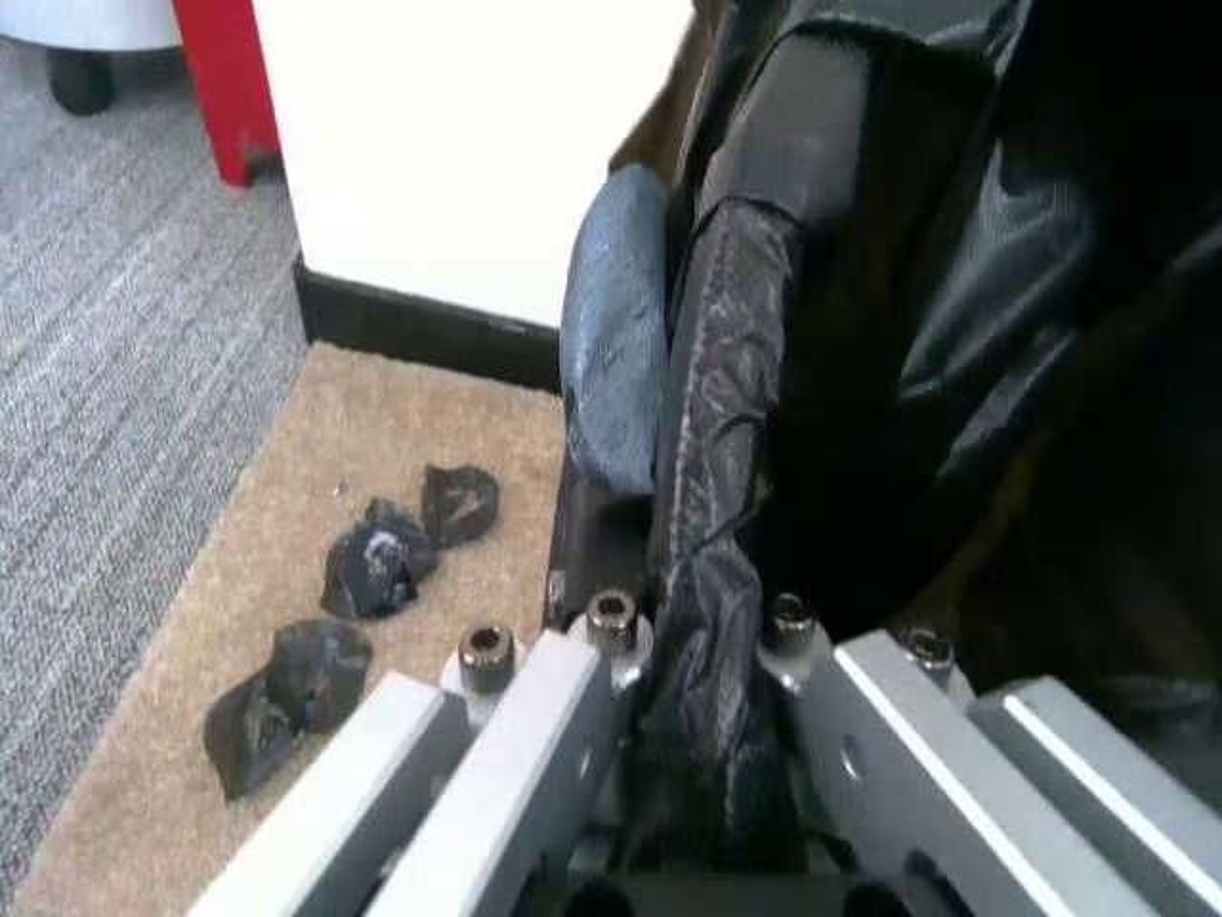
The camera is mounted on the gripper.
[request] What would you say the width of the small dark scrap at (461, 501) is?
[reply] 5.8 centimetres
